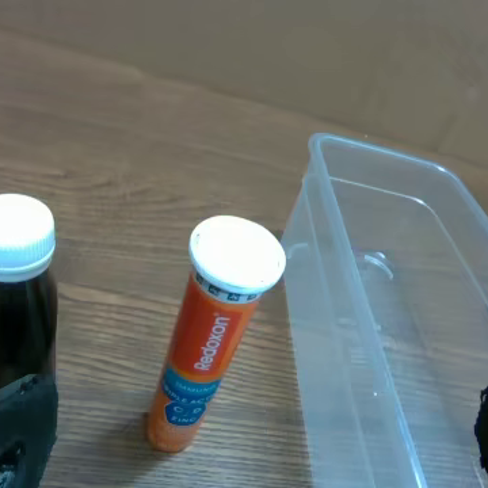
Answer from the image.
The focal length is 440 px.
Which side of the fingers is the dark bottle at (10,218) on, and how far over (millimeters)? A rough figure will do.
left 92

In the camera's picture, would you move the gripper up or down to point at the dark bottle?
up

What forward advance puts the fingertips level with the container at (401,266) (millimeters)? A rough figure will do. Leave out the unit.
284

what's the forward distance to the dark bottle from the fingertips along the gripper's axis
(Unit: millimeters) A rough figure will do. Leave out the unit.
76

Determine the left-right offset of the container at (401,266) from the fingertips. (Unit: millimeters) A rough figure will do.
right 124

